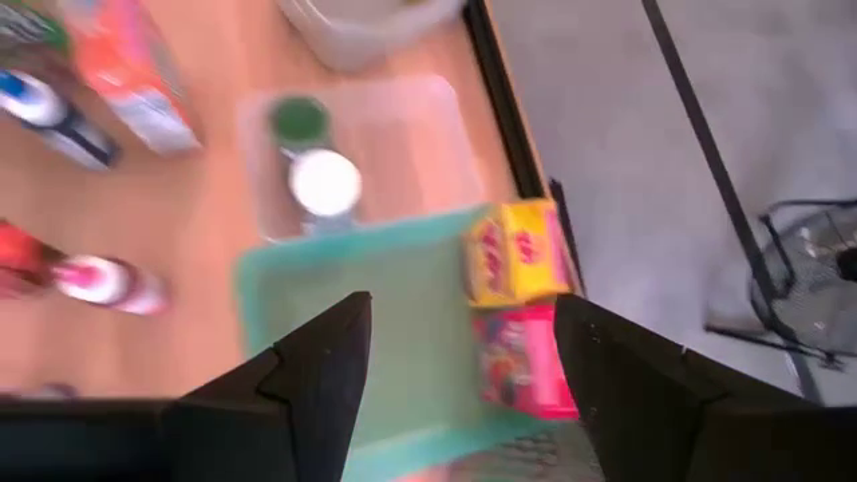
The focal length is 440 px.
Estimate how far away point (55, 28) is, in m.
0.328
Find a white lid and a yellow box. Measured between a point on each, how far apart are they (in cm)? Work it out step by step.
White lid: at (326, 182), depth ≈ 30.4 cm
Yellow box: at (513, 240), depth ≈ 30.9 cm
Difference across the image ≈ 13.8 cm
Depth difference = 30.9 − 30.4 = 0.5 cm
Total distance = √(difference across the image² + depth difference²) = √(13.8² + 0.5²) = 13.8 cm
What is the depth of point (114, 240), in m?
0.366
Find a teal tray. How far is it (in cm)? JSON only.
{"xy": [426, 422], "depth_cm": 38.6}
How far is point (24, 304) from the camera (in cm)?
34.2
